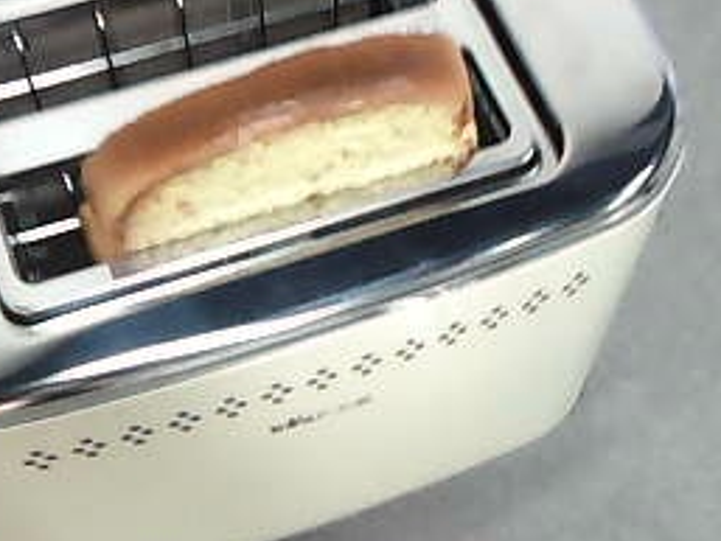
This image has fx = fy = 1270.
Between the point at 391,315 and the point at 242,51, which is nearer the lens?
point at 391,315
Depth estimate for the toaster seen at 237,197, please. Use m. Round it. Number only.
0.33
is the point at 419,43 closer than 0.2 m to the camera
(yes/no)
no
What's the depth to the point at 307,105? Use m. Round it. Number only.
0.31
